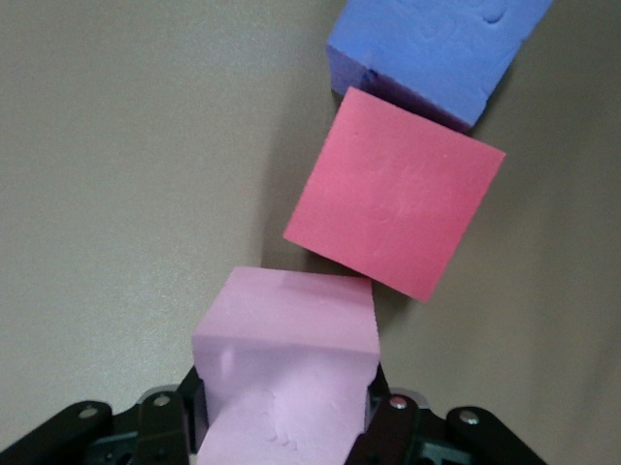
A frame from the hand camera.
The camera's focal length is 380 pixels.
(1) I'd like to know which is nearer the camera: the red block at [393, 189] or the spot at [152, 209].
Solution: the red block at [393, 189]
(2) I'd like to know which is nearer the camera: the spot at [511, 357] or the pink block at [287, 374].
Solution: the pink block at [287, 374]
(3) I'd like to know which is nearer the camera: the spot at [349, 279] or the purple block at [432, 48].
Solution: the purple block at [432, 48]
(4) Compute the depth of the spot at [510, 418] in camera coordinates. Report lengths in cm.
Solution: 22.0 cm
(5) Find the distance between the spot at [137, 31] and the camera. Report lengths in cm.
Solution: 17.6 cm
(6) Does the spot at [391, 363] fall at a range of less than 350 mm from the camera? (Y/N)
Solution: Y
